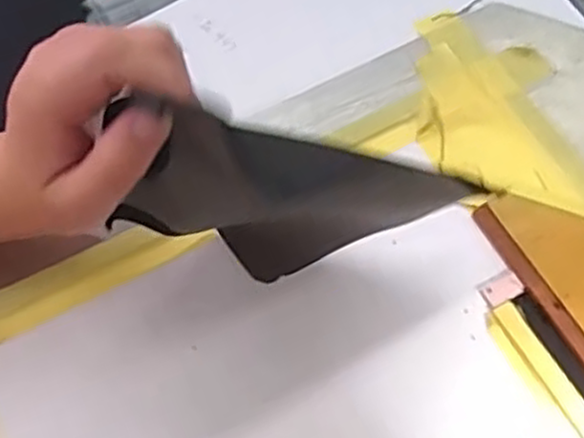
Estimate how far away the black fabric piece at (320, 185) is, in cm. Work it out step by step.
Edge pixels: (113, 100), (469, 197)
Real span ≈ 15.0 cm
Span in pixels = √((469 - 113)² + (197 - 100)²) = 369 px
Focal length ≈ 760 px
Distance = focal length · real span / span in pixels = 760 · 15.0 / 369 = 30.9 cm
